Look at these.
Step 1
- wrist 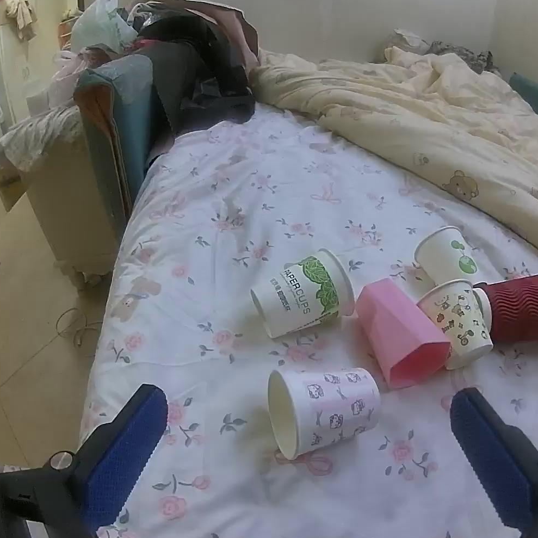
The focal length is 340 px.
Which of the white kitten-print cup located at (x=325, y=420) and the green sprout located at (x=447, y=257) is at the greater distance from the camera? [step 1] The green sprout.
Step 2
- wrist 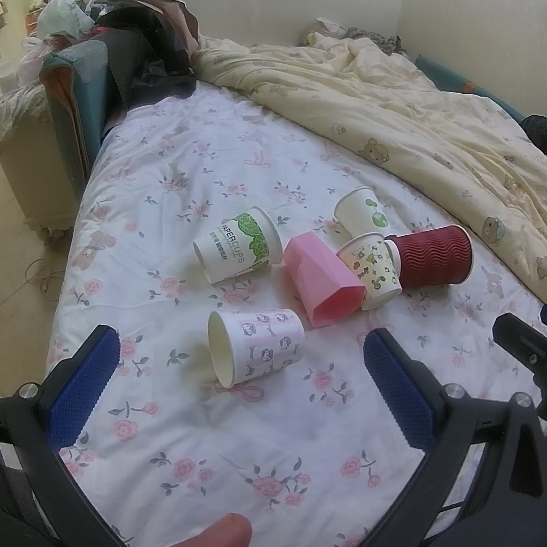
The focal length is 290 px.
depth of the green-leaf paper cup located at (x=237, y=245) 29.8 cm.
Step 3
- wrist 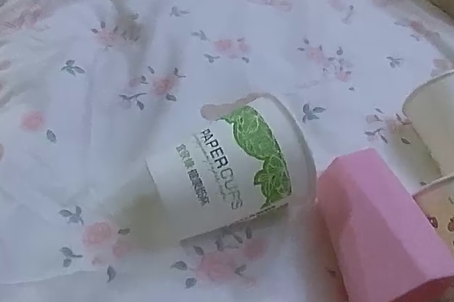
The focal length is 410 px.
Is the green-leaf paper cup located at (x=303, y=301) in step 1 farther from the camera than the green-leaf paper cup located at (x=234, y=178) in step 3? Yep.
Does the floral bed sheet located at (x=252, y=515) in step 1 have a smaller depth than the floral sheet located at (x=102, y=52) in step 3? Yep.
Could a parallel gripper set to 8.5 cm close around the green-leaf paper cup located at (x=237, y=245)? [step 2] Yep.
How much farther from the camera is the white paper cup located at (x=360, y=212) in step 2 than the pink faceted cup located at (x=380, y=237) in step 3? 16.5 cm.
